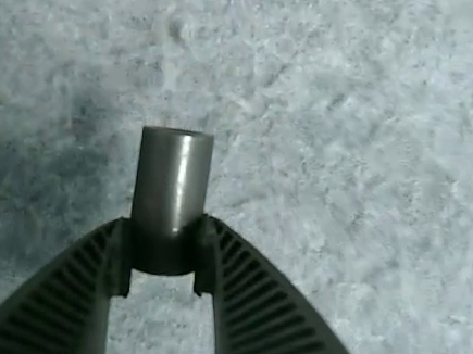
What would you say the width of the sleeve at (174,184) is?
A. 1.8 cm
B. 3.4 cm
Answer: A
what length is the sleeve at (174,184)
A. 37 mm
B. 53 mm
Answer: A
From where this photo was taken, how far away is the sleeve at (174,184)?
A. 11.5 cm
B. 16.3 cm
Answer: A
